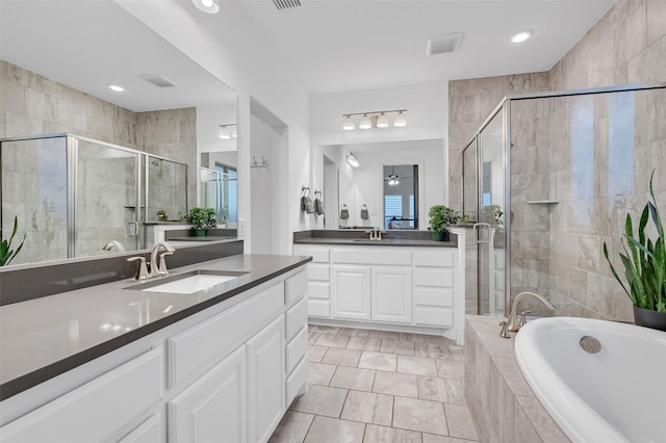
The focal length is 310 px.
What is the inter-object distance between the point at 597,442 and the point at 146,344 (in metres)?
1.08

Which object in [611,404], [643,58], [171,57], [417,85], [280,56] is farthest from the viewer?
[417,85]

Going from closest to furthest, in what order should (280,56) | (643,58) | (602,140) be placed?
(643,58) < (602,140) < (280,56)

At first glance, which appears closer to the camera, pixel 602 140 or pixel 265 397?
pixel 265 397

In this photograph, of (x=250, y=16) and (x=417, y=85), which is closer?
(x=250, y=16)

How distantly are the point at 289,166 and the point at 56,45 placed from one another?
2.09 meters

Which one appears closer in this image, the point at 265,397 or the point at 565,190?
the point at 265,397

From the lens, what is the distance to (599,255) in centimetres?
237

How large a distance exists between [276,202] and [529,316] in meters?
2.34

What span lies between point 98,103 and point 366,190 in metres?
2.67

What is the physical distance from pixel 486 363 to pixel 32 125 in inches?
76.6

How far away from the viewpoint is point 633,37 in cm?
203

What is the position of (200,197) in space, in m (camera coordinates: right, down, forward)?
(-0.78, -0.14, 1.85)

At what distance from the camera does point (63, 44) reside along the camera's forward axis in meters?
1.10

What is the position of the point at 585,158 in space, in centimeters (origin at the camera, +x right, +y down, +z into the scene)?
(205, -51, 255)

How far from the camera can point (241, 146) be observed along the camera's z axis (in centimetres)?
219

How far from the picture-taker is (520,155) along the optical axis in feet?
9.23

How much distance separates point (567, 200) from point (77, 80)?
11.2 feet

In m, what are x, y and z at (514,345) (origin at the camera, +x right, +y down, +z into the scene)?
(0.79, 0.54, 1.37)

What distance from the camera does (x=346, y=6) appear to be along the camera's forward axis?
7.18ft

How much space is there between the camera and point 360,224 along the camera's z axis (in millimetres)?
3574

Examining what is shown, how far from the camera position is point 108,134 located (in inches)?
50.6

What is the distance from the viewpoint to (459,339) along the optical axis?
277 centimetres
